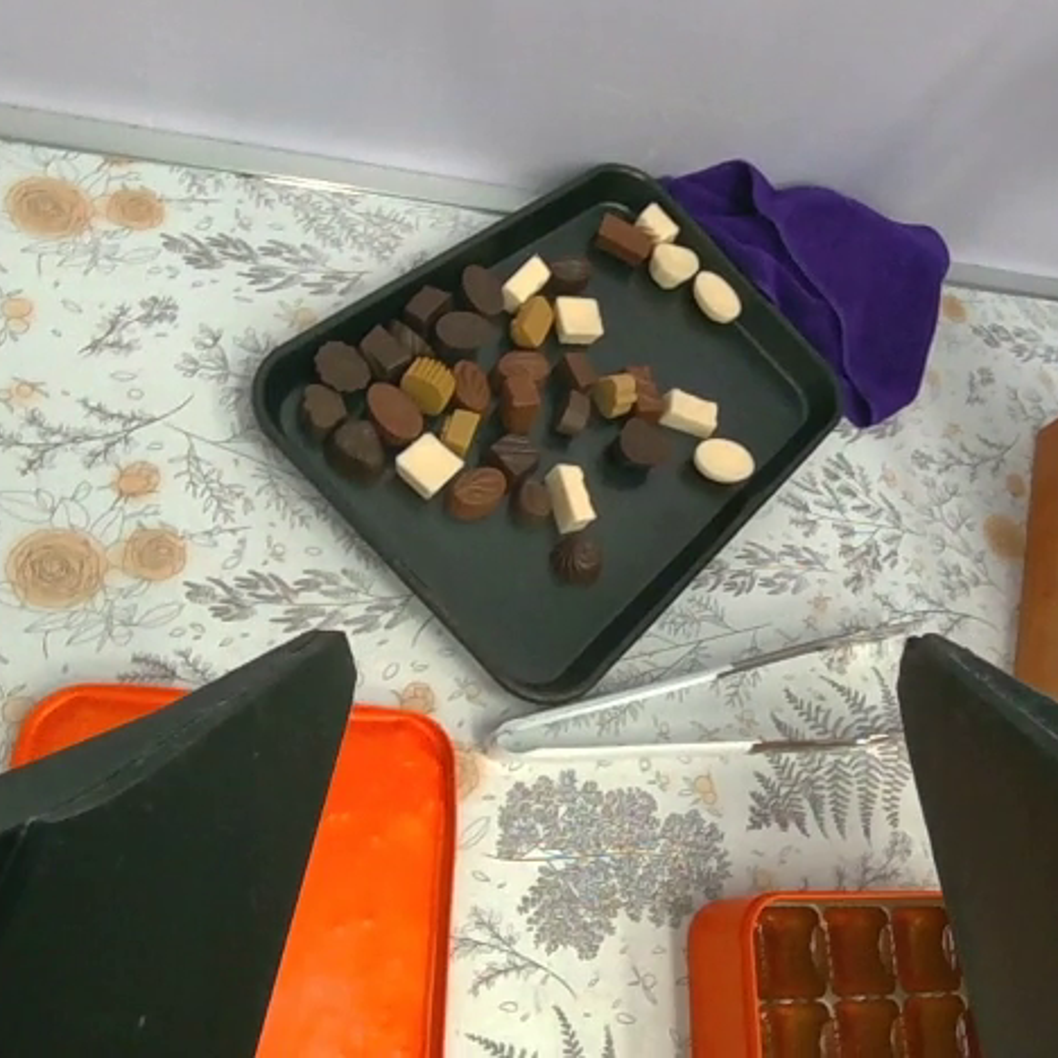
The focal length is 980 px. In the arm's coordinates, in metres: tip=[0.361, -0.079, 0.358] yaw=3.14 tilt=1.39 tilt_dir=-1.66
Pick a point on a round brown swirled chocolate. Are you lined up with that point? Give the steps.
Round brown swirled chocolate: at (577, 550)
Going straight down, the gripper lands at: (298, 910)
Offset right in the picture ≈ 0.118 m
Offset up in the picture ≈ 0.193 m
Picture right, in the arm's axes = (cos(yaw), sin(yaw)) = (cos(3.14), sin(3.14)) = (-1.000, 0.002)
Picture up, in the arm's axes = (-sin(yaw), cos(yaw)) = (-0.002, -1.000)
Move = offset right × picture right + offset up × picture up = 0.118 × (-1.000, 0.002) + 0.193 × (-0.002, -1.000) = (-0.118, -0.193) m
New position = tip + move = (0.361, -0.079) + (-0.118, -0.193) = (0.243, -0.272) m
Length of the move = √((-0.118)² + (-0.193)²) = 0.226 m
Lined up (within 0.02 m)? 0.226 ≥ 0.02, so no
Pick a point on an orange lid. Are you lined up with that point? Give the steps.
Orange lid: at (365, 955)
Going straight down, the gripper lands at: (298, 910)
Offset right in the picture ≈ 0.031 m
Offset up in the picture ≈ -0.017 m
Picture right, in the arm's axes = (cos(yaw), sin(yaw)) = (cos(3.14), sin(3.14)) = (-1.000, 0.002)
Picture up, in the arm's axes = (-sin(yaw), cos(yaw)) = (-0.002, -1.000)
Move = offset right × picture right + offset up × picture up = 0.031 × (-1.000, 0.002) + (-0.017) × (-0.002, -1.000) = (-0.031, 0.017) m
New position = tip + move = (0.361, -0.079) + (-0.031, 0.017) = (0.330, -0.062) m
Length of the move = √((-0.031)² + 0.017²) = 0.035 m
Lined up (within 0.02 m)? 0.035 ≥ 0.02, so no
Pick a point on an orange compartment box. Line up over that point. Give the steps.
Orange compartment box: at (824, 968)
Going straight down, the gripper lands at: (298, 910)
Offset right in the picture ≈ 0.252 m
Offset up in the picture ≈ -0.019 m
Picture right, in the arm's axes = (cos(yaw), sin(yaw)) = (cos(3.14), sin(3.14)) = (-1.000, 0.002)
Picture up, in the arm's axes = (-sin(yaw), cos(yaw)) = (-0.002, -1.000)
Move = offset right × picture right + offset up × picture up = 0.252 × (-1.000, 0.002) + (-0.019) × (-0.002, -1.000) = (-0.252, 0.020) m
New position = tip + move = (0.361, -0.079) + (-0.252, 0.020) = (0.109, -0.059) m
Length of the move = √((-0.252)² + 0.020²) = 0.253 m
Lined up before moving (within 0.02 m)? 0.253 ≥ 0.02, so no
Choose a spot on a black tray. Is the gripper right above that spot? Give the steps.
Black tray: at (545, 634)
Going straight down, the gripper lands at: (298, 910)
Offset right in the picture ≈ 0.108 m
Offset up in the picture ≈ 0.148 m
Picture right, in the arm's axes = (cos(yaw), sin(yaw)) = (cos(3.14), sin(3.14)) = (-1.000, 0.002)
Picture up, in the arm's axes = (-sin(yaw), cos(yaw)) = (-0.002, -1.000)
Move = offset right × picture right + offset up × picture up = 0.108 × (-1.000, 0.002) + 0.148 × (-0.002, -1.000) = (-0.108, -0.148) m
New position = tip + move = (0.361, -0.079) + (-0.108, -0.148) = (0.253, -0.227) m
Length of the move = √((-0.108)² + (-0.148)²) = 0.183 m
Lined up (within 0.02 m)? 0.183 ≥ 0.02, so no
